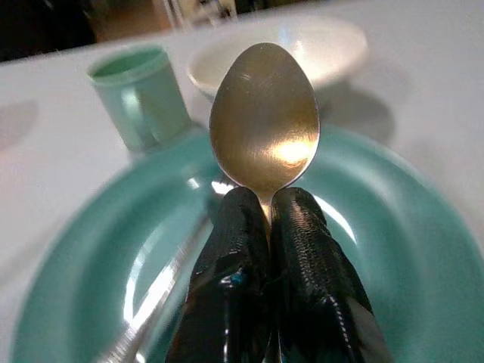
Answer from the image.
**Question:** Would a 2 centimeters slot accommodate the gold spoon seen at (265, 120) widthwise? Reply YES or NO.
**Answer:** NO.

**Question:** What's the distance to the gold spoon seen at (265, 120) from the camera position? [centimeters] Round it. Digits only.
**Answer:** 12

